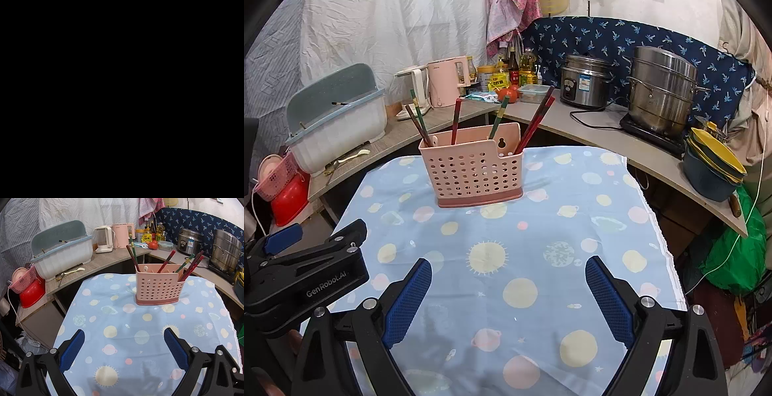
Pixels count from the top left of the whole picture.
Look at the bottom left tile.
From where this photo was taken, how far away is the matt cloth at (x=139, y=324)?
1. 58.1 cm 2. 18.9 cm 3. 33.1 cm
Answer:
3. 33.1 cm
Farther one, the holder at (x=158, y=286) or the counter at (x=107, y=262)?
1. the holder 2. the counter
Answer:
2. the counter
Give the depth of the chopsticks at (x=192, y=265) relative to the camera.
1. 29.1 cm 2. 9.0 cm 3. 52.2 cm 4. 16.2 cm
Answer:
1. 29.1 cm
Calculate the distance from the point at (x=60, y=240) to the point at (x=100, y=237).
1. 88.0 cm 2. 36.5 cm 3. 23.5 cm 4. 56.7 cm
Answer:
2. 36.5 cm
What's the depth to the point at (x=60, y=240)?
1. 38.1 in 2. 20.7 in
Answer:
2. 20.7 in
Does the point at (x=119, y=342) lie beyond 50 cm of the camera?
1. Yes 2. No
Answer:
2. No
